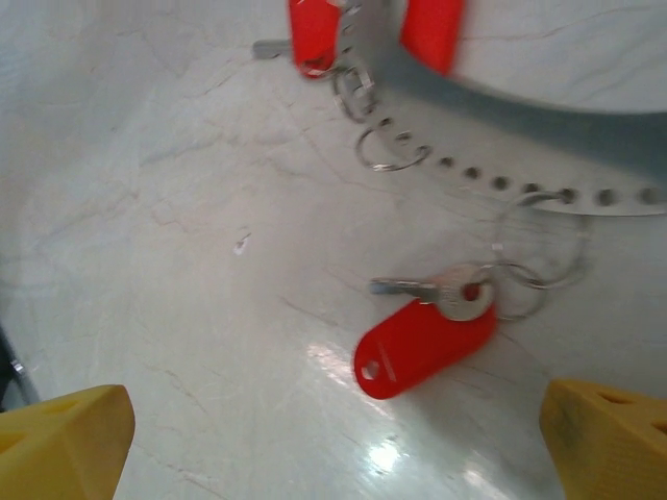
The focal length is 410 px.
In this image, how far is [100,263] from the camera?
0.23m

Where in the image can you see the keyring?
(530,273)

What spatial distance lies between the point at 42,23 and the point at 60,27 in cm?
4.0

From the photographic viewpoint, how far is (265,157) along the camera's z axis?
0.557 feet

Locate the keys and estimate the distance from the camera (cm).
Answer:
[422,345], 11.8 cm

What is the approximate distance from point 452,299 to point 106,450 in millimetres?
91

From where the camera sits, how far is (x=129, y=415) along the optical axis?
9.5cm

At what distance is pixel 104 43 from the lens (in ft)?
0.87

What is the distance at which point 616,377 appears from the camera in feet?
0.31

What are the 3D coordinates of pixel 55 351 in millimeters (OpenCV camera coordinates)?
(-170, 63, 253)

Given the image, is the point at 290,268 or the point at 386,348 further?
the point at 290,268

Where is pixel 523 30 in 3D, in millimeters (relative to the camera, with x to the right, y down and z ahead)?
(56, -63, 116)

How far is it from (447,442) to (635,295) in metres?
0.06

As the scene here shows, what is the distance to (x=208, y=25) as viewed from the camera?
0.20 meters

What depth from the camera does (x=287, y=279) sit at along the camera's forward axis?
15.5 centimetres

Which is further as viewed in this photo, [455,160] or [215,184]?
[215,184]

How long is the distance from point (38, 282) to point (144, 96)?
15.3 centimetres

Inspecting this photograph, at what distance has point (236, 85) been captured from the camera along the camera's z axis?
18.6 cm

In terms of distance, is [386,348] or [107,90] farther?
[107,90]
